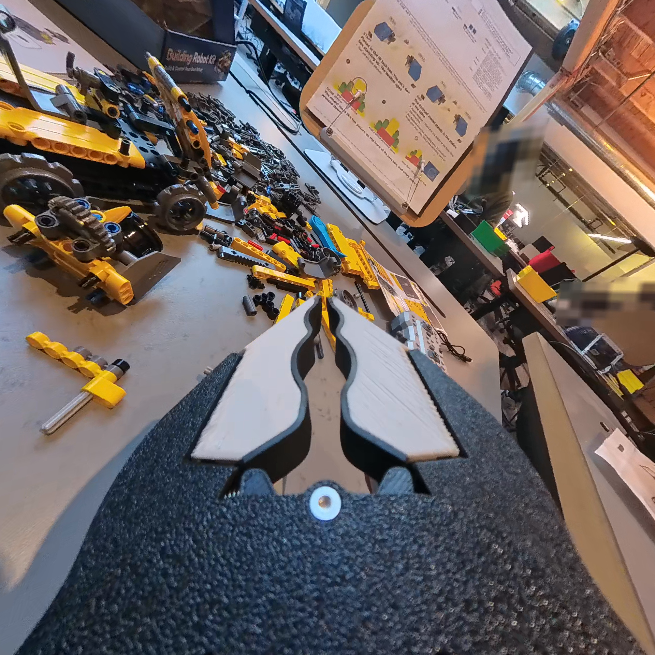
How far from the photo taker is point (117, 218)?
0.143 m

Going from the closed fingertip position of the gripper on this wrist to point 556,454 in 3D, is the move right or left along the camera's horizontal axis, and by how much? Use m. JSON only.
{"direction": "right", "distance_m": 0.248}

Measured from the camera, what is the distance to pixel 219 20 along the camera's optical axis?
1.345 feet

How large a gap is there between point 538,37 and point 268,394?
678.7cm

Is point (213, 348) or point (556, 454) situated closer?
point (213, 348)

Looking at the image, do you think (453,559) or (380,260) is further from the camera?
(380,260)

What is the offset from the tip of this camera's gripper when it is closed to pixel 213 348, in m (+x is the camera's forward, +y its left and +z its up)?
(0.031, 0.076, -0.028)

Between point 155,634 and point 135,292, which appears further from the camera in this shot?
point 135,292

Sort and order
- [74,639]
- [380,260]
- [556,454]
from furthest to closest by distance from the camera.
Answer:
1. [380,260]
2. [556,454]
3. [74,639]

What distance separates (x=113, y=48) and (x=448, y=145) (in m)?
0.538

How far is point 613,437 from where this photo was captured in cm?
33.1

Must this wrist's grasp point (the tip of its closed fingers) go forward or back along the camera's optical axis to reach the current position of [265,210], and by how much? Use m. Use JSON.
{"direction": "forward", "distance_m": 0.171}

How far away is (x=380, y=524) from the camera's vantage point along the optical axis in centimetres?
4.9

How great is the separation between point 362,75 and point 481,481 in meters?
0.638

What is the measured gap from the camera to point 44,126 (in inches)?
6.02

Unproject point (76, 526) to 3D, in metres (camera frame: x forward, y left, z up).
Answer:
(0.104, 0.095, -0.075)

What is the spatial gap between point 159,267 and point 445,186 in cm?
57.9

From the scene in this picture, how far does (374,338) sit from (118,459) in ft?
0.408

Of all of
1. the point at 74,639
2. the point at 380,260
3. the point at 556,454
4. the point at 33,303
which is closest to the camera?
the point at 74,639

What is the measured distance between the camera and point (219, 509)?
51mm

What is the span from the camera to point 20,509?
9.8 centimetres

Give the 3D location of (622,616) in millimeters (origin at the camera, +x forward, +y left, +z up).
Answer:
(169, -181, -177)

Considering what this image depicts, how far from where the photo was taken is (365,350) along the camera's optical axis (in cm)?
9.8

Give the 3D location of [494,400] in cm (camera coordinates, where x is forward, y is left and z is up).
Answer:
(44.3, -27.0, -11.7)

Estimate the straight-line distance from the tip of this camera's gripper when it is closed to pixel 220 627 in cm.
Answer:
12.8

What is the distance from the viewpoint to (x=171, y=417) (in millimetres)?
72

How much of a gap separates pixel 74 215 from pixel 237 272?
0.409 ft
